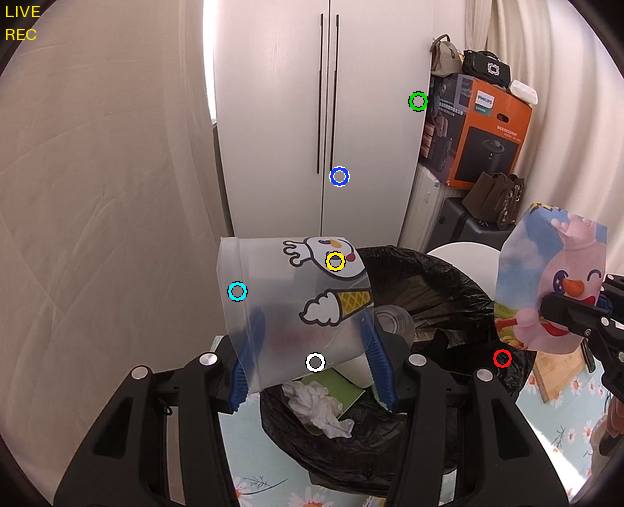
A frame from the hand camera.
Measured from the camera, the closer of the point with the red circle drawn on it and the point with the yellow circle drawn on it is the point with the yellow circle drawn on it.
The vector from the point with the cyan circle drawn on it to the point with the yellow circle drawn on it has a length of 4.1 cm.
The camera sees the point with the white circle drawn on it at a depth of 8.7 cm.
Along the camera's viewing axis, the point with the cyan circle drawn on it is 7.9 cm out.
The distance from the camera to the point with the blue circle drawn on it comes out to 115.5 cm.
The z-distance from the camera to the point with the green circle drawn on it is 89.4 cm.
